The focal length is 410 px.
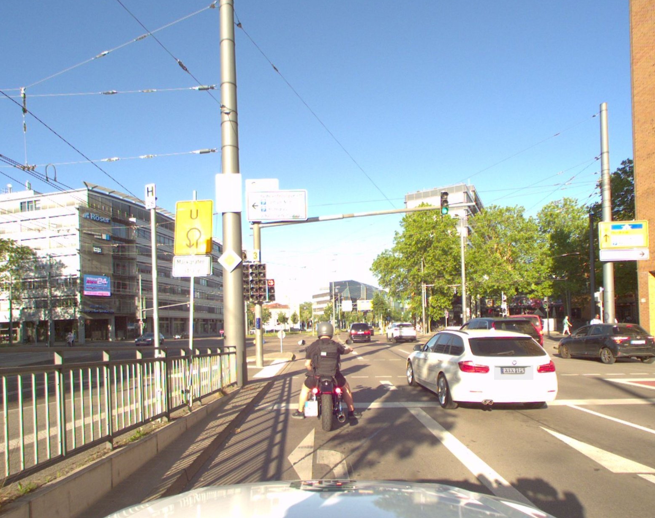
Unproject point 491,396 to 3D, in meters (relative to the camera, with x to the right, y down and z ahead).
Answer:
(2.52, 2.10, 6.13)

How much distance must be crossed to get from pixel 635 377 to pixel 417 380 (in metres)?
6.45

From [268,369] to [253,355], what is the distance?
7.85 meters

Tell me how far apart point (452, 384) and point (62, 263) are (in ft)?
245

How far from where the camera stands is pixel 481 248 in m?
65.2

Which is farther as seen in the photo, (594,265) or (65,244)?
(65,244)

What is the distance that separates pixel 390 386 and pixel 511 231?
58800 millimetres

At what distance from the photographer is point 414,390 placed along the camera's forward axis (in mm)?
9127

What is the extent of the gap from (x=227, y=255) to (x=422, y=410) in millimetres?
5752

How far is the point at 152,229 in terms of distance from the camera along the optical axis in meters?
5.32

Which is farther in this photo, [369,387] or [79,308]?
[79,308]

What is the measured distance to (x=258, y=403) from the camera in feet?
25.5

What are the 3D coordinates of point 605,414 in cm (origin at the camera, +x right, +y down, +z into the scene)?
(461, 254, 658)

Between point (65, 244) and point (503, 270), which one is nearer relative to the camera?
point (503, 270)

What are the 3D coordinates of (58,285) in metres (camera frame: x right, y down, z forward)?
(-44.02, 4.43, 66.12)

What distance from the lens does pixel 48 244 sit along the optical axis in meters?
67.4

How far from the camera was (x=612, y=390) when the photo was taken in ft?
29.3

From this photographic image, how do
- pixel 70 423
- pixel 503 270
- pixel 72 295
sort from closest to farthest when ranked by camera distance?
pixel 70 423 < pixel 503 270 < pixel 72 295

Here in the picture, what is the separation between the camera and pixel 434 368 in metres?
7.89

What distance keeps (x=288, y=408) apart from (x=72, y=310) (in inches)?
2767

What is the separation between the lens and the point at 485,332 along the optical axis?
6.96 m

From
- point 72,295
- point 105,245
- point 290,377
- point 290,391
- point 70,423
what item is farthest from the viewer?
point 105,245

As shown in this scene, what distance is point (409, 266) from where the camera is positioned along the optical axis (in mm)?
63696
